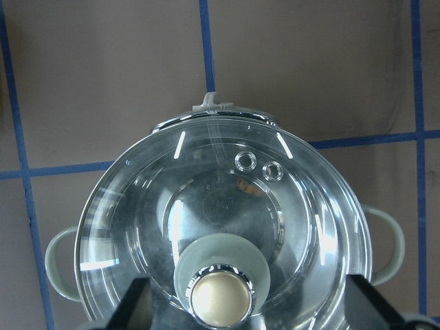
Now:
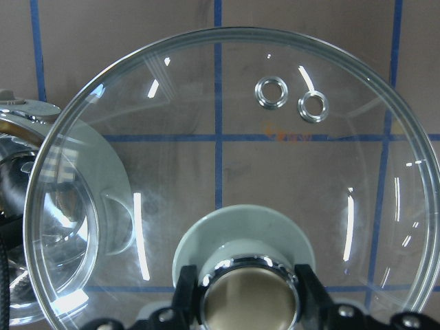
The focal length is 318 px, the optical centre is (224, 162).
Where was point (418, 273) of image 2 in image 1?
out of view
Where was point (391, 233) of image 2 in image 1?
out of view
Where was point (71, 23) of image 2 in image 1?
[247, 20]
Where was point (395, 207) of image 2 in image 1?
out of view
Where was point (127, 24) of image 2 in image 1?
[311, 14]
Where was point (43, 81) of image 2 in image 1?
[214, 88]
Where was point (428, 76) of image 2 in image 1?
out of view
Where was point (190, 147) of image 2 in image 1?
[389, 149]
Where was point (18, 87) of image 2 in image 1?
[185, 98]
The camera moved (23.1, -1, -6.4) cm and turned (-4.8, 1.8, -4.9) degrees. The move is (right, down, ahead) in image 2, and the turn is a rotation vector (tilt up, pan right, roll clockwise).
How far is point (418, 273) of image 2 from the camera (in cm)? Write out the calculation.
Match in image 1: out of view, so can't triangulate
Depth ≈ 20.3 cm
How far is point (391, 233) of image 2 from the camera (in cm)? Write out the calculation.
Match in image 1: out of view, so can't triangulate
Depth ≈ 45.9 cm
